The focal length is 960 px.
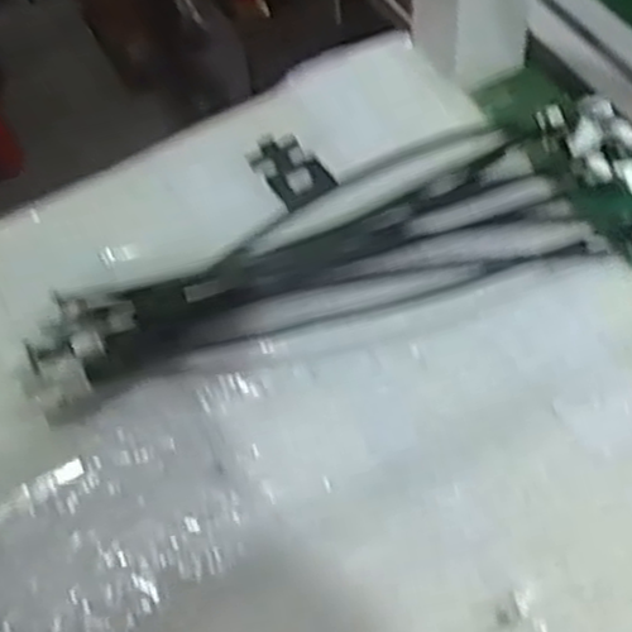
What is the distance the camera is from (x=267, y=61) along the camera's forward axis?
1.420 meters

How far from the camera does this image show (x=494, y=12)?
1.395 feet

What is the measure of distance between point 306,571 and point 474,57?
0.245 metres

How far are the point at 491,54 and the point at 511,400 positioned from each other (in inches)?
6.90

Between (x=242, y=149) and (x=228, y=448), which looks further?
(x=242, y=149)

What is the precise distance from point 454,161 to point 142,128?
5.165 feet

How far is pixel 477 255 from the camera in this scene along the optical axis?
38.2 cm

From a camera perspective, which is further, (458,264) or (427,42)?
(427,42)

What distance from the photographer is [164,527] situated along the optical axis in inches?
12.63

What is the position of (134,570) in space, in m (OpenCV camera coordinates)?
(-0.059, 0.083, 0.311)

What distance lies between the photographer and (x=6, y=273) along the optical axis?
39.1 cm

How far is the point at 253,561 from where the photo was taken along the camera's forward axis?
312 millimetres

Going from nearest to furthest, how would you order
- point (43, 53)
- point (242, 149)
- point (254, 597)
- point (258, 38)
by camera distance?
point (254, 597), point (242, 149), point (258, 38), point (43, 53)

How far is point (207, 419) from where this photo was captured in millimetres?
349

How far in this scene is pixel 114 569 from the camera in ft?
1.031

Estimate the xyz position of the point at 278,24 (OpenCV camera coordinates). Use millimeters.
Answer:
(-54, -420, 1407)

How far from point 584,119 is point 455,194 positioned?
68 millimetres

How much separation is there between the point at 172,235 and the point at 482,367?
0.452 ft

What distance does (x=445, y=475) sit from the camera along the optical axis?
327mm

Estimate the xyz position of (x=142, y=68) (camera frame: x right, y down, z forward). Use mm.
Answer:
(-271, -385, 1525)

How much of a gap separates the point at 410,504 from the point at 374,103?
19.9 cm

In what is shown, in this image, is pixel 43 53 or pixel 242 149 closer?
pixel 242 149

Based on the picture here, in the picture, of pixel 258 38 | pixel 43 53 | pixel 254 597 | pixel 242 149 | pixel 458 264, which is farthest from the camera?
pixel 43 53
